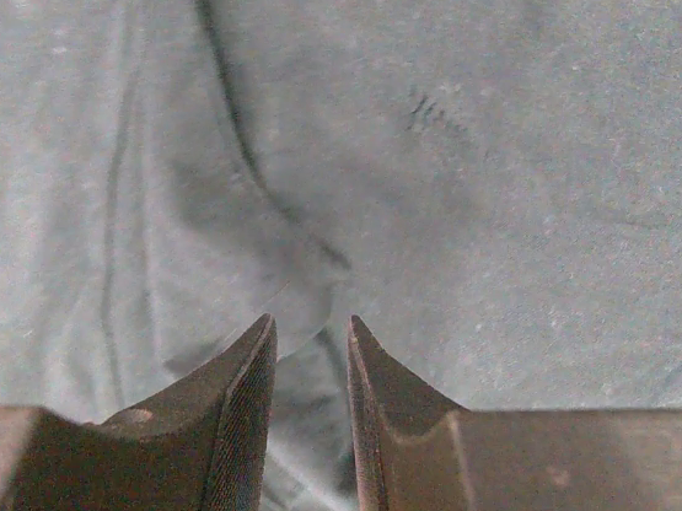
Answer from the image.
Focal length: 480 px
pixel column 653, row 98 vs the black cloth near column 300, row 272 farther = the black cloth near column 300, row 272
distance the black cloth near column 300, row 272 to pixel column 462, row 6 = 10.2 cm
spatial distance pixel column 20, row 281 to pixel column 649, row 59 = 23.5 cm
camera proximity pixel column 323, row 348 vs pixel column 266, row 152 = pixel column 266, row 152
